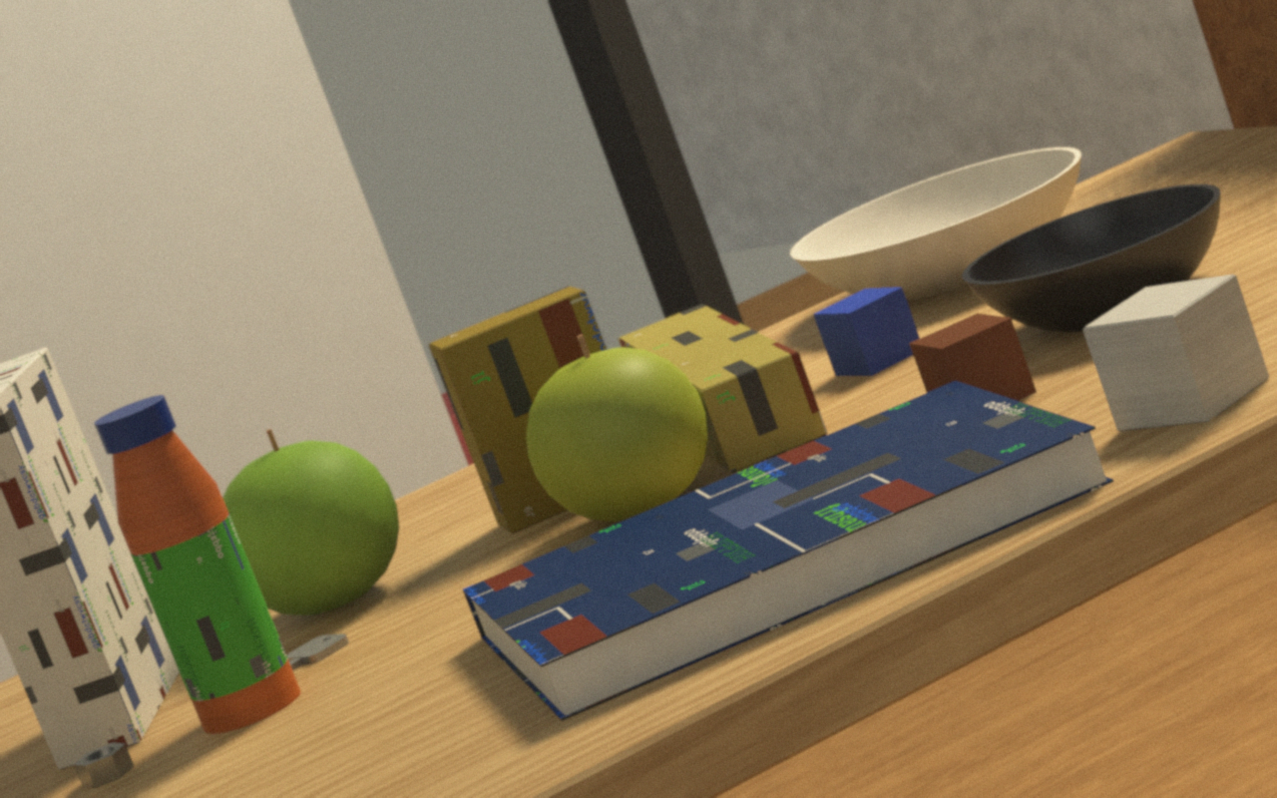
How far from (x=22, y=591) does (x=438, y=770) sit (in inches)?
10.04

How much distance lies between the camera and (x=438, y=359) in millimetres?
1372

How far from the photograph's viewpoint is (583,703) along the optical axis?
1078 mm

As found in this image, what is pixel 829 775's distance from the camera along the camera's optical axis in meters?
3.444

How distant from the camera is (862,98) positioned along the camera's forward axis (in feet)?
21.337

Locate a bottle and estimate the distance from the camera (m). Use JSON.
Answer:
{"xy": [195, 572], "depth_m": 1.208}

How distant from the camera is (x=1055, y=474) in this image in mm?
1110

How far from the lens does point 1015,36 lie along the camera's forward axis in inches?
240.08

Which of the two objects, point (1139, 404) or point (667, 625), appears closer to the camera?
point (667, 625)

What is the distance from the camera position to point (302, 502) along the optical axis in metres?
1.321

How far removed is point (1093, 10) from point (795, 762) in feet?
9.037

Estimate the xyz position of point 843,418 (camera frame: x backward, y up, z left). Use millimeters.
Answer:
(-1361, -9, -92)

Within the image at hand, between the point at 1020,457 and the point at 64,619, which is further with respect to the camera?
the point at 64,619

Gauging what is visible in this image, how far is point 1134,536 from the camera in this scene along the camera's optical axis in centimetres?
109.6

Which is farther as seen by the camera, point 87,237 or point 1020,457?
point 87,237

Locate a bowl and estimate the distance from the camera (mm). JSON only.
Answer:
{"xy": [1090, 239], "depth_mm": 1420}

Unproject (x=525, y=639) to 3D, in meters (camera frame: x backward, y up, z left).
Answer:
(-1.110, -0.088, 0.041)

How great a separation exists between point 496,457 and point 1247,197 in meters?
0.409

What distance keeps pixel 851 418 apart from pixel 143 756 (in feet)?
1.142
